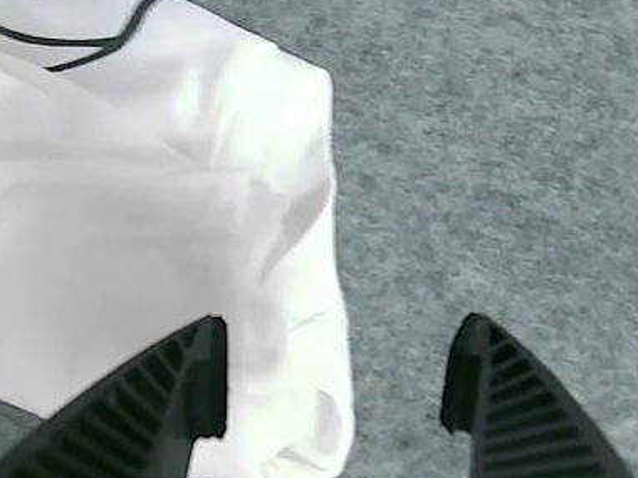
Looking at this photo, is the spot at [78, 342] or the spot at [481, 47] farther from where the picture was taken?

That's the spot at [481, 47].

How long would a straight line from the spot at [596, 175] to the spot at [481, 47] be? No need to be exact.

Just about 0.05 m.

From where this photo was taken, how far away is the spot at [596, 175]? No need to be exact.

Roughly 0.23 m from the viewpoint.

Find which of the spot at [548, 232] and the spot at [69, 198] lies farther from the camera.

It would be the spot at [548, 232].

